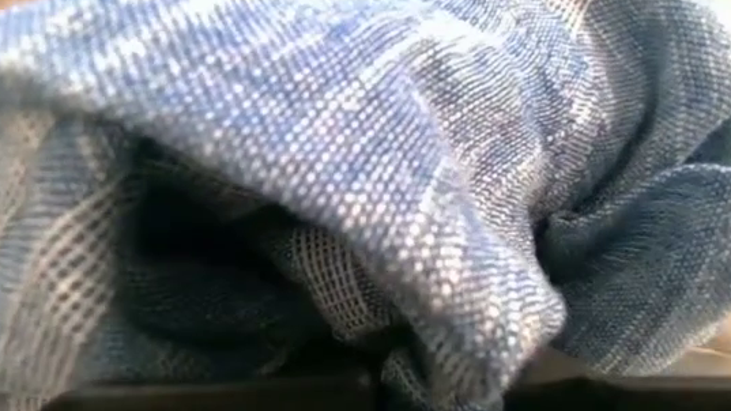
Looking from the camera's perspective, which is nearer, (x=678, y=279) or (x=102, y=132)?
(x=102, y=132)

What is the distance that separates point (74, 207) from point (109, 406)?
3.6cm

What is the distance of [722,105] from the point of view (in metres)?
0.091

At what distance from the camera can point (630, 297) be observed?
0.089m

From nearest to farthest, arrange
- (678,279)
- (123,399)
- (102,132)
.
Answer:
(123,399) < (102,132) < (678,279)

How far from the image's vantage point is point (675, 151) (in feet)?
0.306

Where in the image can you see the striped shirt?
(441,395)

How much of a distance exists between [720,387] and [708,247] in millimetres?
61

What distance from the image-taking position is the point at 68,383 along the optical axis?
0.221ft

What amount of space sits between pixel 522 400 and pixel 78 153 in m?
0.064

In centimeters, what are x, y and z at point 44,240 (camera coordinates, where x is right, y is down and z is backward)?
(-4.5, 0.5, -6.1)

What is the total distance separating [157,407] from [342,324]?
0.110 ft

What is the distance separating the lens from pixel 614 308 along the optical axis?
0.298 ft

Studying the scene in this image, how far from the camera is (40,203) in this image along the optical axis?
0.199 ft

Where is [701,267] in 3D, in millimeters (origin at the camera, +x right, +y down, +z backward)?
(65, 12, -84)

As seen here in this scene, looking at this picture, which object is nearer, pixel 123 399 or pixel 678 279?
pixel 123 399

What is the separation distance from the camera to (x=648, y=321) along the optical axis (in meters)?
0.088

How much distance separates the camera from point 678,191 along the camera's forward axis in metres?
0.086
